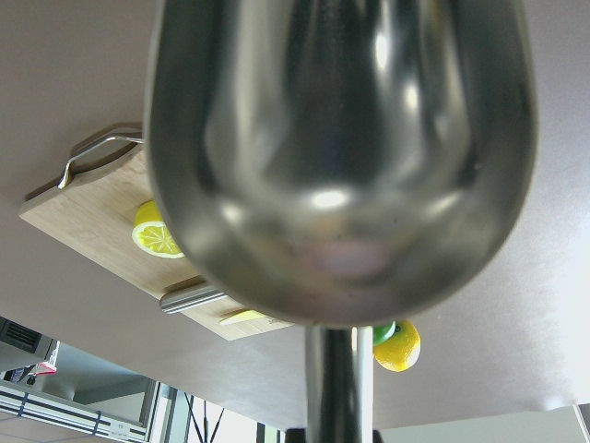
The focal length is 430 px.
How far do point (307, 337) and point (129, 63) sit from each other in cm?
26.2

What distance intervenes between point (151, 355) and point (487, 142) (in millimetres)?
684

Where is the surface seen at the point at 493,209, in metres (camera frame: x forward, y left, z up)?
(0.132, -0.061, 0.003)

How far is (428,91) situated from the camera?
0.117 meters

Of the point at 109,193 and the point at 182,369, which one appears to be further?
the point at 182,369

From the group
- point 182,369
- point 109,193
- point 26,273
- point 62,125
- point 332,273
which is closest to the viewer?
point 332,273

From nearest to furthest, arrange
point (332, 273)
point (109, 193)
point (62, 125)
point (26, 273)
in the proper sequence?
point (332, 273) → point (62, 125) → point (109, 193) → point (26, 273)

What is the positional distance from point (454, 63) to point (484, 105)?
0.049ft

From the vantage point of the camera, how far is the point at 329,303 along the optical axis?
0.104 meters

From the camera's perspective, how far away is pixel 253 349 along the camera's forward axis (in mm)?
676

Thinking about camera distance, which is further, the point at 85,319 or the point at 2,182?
the point at 85,319

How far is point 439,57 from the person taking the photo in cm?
11.9

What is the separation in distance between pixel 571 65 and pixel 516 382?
68.5cm

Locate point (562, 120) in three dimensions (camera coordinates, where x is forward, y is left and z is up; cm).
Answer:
(33.0, -20.7, 7.7)

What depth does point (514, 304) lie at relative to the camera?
0.560m

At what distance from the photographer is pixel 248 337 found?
2.106 ft

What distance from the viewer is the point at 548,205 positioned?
0.408m

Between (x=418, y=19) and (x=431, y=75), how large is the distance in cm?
1.7

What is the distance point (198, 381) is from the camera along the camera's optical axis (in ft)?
2.607

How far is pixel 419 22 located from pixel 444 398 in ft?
2.955

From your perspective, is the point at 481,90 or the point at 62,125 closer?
the point at 481,90

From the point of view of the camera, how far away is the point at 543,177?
378 millimetres

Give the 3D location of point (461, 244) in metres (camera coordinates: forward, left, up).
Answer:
(0.116, -0.045, -0.007)
